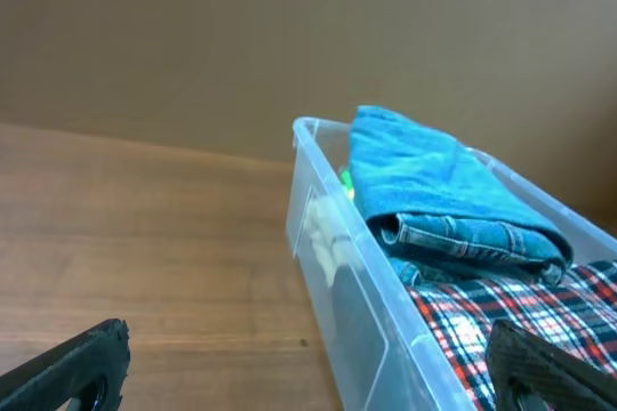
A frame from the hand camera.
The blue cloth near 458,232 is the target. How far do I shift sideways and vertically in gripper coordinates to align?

Right: 11.3 cm / down: 6.9 cm

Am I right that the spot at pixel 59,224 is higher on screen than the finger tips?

Yes

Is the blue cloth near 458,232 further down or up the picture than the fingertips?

Up

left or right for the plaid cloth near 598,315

Right

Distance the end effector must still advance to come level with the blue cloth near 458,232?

Roughly 17.4 cm

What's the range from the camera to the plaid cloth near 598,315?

Roughly 26.1 cm

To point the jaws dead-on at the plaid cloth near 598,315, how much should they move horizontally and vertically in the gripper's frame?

Right: 20.5 cm / down: 11.3 cm

